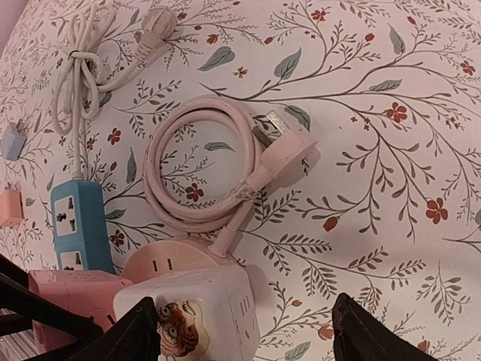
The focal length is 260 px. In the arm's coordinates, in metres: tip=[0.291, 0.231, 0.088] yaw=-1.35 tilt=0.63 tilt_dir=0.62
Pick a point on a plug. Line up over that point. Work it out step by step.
Plug: pixel (159, 22)
Going straight down, the gripper lands at: (275, 270)
Error right in the picture ≈ -0.088 m
Error up in the picture ≈ 0.206 m
Picture right, in the arm's axes = (cos(yaw), sin(yaw)) = (cos(-1.35), sin(-1.35)) = (0.219, -0.976)
Picture up, in the arm's axes = (-sin(yaw), cos(yaw)) = (0.976, 0.219)
Move = error right × picture right + error up × picture up = -0.088 × (0.219, -0.976) + 0.206 × (0.976, 0.219) = (0.182, 0.131) m
Target = tip + move = (0.291, 0.231) + (0.182, 0.131) = (0.473, 0.362) m
Distance to move = √(0.182² + 0.131²) = 0.224 m
Lined up to begin with (within 0.02 m)? 0.224 ≥ 0.02, so no
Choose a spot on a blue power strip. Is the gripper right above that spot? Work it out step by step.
Blue power strip: pixel (80, 236)
Going straight down, the gripper lands at: (275, 270)
Error right in the picture ≈ -0.157 m
Error up in the picture ≈ 0.020 m
Picture right, in the arm's axes = (cos(yaw), sin(yaw)) = (cos(-1.35), sin(-1.35)) = (0.219, -0.976)
Picture up, in the arm's axes = (-sin(yaw), cos(yaw)) = (0.976, 0.219)
Move = error right × picture right + error up × picture up = -0.157 × (0.219, -0.976) + 0.020 × (0.976, 0.219) = (-0.015, 0.158) m
Target = tip + move = (0.291, 0.231) + (-0.015, 0.158) = (0.276, 0.389) m
Distance to move = √((-0.015)² + 0.158²) = 0.159 m
Lined up (within 0.02 m)? 0.159 ≥ 0.02, so no
